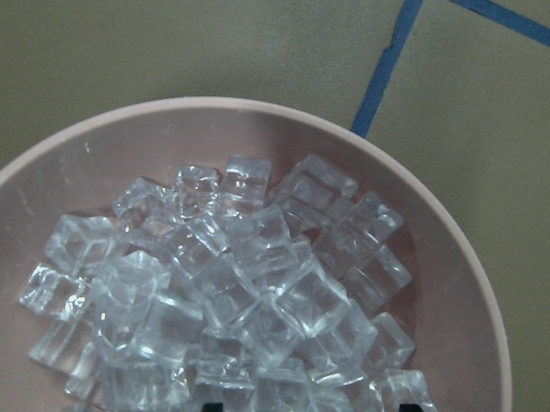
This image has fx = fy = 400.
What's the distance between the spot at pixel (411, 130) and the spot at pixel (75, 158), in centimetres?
17.4 cm

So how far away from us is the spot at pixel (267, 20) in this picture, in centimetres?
22.3 cm

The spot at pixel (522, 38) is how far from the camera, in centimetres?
23.0 cm

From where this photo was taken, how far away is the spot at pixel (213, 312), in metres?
0.166 m

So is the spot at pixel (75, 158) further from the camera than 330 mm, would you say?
no

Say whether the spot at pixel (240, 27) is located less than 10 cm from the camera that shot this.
no

